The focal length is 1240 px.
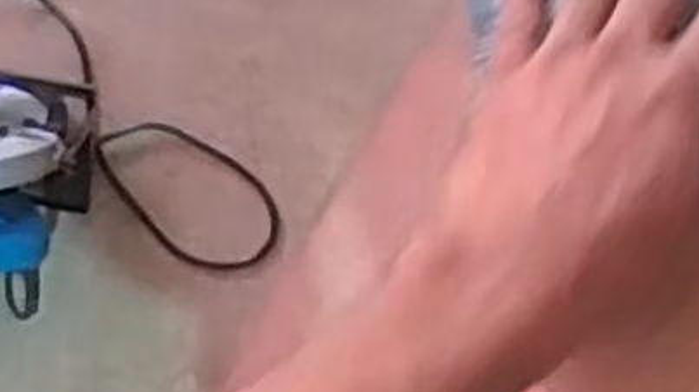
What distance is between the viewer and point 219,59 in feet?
3.869

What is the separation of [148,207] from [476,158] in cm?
79.4

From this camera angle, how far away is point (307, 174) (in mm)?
1176

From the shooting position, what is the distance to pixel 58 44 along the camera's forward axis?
1.169 metres

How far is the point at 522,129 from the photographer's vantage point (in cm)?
41.1

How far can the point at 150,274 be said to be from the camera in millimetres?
1181

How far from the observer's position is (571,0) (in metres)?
0.439

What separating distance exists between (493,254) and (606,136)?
5.3 centimetres

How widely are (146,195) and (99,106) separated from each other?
96mm

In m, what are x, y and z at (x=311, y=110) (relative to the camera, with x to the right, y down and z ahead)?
(-0.037, -0.082, 1.175)

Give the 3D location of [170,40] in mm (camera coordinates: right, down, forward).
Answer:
(-173, -150, 1183)

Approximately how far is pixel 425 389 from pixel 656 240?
91 mm

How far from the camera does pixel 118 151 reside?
46.46 inches

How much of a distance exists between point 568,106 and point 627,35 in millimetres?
38

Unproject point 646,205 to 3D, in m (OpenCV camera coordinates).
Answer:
(0.092, 0.003, 0.383)

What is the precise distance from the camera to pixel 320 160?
1177 millimetres

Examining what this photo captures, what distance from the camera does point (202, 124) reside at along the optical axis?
118.0cm
